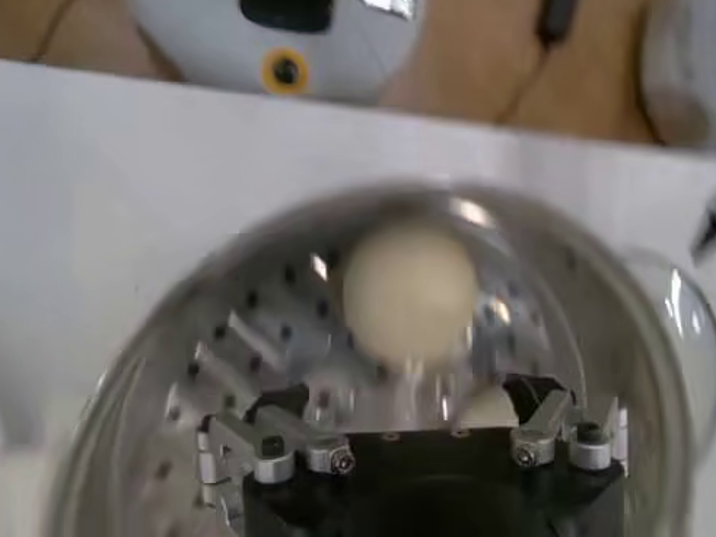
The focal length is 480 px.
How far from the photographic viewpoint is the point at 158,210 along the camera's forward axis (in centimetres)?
37.3

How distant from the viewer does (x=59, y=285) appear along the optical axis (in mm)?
360

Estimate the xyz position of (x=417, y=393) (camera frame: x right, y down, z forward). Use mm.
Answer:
(35, 72, 276)

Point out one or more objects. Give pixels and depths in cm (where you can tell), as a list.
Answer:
- steamer [613,343]
- baozi [409,288]: 23.2 cm

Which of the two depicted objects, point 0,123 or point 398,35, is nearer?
point 0,123

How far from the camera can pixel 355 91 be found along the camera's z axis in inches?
36.30

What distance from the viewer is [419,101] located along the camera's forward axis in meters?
1.235

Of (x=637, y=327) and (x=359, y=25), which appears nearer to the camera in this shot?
(x=637, y=327)

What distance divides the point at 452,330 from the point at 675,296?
0.396m

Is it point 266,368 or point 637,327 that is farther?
point 266,368

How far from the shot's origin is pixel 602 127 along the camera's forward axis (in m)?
1.416

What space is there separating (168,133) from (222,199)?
0.200ft

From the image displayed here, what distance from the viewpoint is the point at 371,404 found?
0.268 m

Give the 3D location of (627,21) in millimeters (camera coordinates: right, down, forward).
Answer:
(819, -749, 1415)

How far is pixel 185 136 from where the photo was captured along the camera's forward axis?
373 mm

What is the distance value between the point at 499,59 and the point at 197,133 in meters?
1.150

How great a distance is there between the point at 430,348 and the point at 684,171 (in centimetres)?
44.4

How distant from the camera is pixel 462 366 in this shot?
0.930 feet
